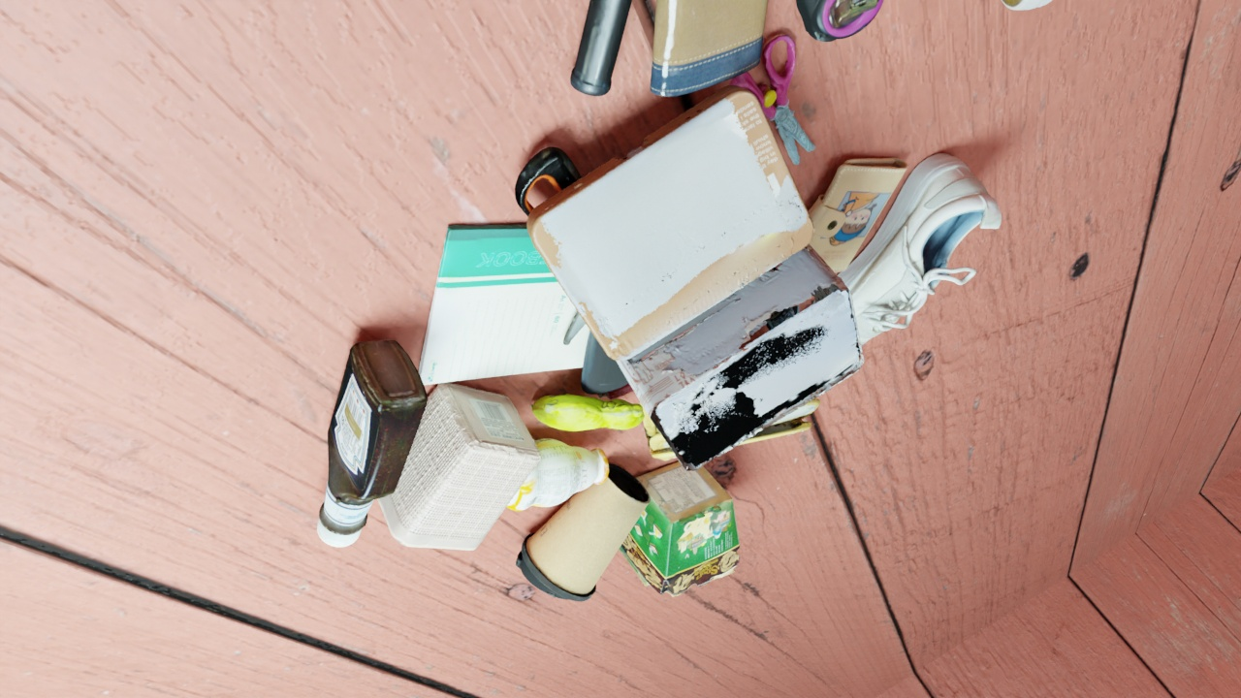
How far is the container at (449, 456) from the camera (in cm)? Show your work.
Edge pixels: (497, 393), (423, 548)
Physical size across the line of sight ≈ 14.3 cm
Size in pixels = √((497 - 423)² + (548 - 393)²) = 172 px
Focal length ≈ 890 px
Depth = focal length × physical size / size in pixels = 890 × 14.3 / 172 = 74.0 cm
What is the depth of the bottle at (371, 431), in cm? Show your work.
Edge pixels: (395, 340), (339, 547)
Physical size across the line of sight ≈ 16.5 cm
Size in pixels = √((395 - 339)² + (547 - 340)²) = 214 px
Depth = focal length × physical size / size in pixels = 890 × 16.5 / 214 = 68.6 cm
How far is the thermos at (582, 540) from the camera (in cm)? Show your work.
Edge pixels: (620, 466), (544, 592)
Physical size across the line of sight ≈ 15.3 cm
Size in pixels = √((620 - 544)² + (592 - 466)²) = 147 px
Depth = focal length × physical size / size in pixels = 890 × 15.3 / 147 = 92.6 cm
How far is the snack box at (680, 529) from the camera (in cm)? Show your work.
Edge pixels: (676, 462), (675, 596)
Physical size across the line of sight ≈ 14.8 cm
Size in pixels = √((676 - 675)² + (596 - 462)²) = 134 px
Depth = focal length × physical size / size in pixels = 890 × 14.8 / 134 = 98.3 cm
